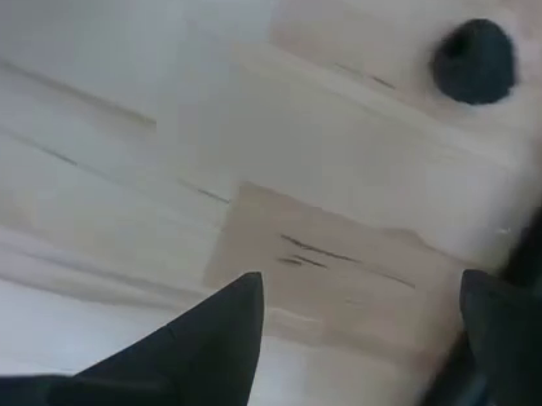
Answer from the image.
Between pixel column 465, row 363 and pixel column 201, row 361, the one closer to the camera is pixel column 201, row 361.
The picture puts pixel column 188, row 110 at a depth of 0.133m.
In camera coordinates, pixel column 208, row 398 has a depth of 0.070m.
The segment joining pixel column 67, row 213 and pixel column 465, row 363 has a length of 0.157m.
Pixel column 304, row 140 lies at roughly 0.135m from the camera.
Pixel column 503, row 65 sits 0.118m from the camera.
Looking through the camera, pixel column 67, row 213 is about 0.144m away.
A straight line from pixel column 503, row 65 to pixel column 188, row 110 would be 0.096m long.
